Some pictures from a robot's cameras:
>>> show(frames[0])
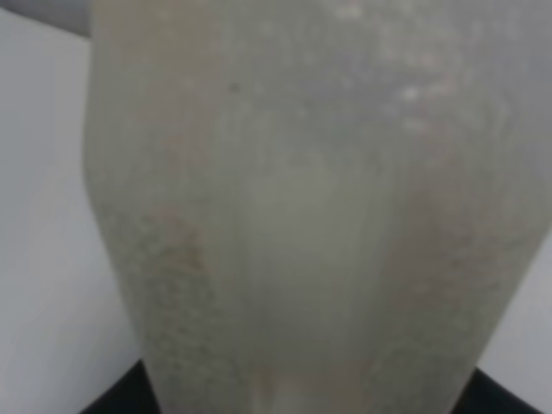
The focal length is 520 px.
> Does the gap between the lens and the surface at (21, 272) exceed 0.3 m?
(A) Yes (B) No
B
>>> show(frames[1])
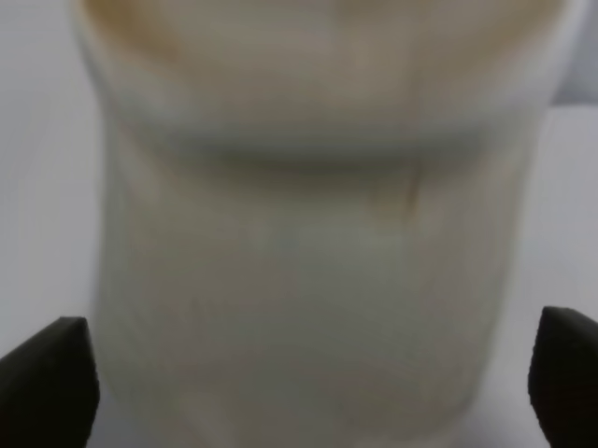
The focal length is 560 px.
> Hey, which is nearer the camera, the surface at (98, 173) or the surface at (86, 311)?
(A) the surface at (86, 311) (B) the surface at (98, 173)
A
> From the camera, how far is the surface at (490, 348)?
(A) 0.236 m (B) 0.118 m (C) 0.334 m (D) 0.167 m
D
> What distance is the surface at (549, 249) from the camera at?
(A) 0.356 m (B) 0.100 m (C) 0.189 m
C
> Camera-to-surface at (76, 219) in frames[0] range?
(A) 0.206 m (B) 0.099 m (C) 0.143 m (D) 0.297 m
A
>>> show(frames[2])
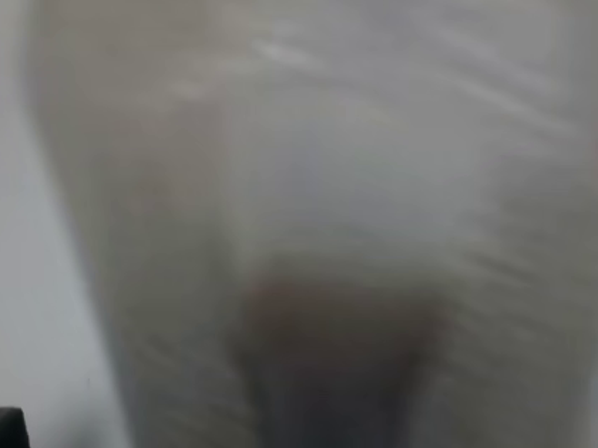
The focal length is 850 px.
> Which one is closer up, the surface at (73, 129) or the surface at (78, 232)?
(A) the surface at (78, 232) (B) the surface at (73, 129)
A
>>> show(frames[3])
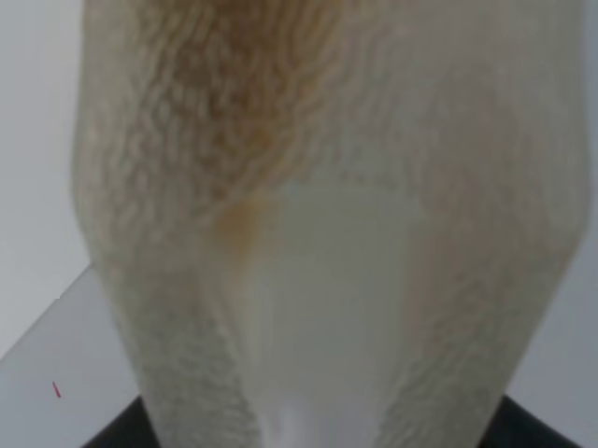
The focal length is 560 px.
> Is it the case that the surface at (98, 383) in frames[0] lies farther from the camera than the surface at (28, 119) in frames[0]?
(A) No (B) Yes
A
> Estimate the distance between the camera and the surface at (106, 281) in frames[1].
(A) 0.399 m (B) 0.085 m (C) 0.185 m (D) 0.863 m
C
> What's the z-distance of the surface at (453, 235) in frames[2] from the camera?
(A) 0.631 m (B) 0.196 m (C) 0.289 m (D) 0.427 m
B
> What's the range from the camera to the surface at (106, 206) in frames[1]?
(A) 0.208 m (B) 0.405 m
A
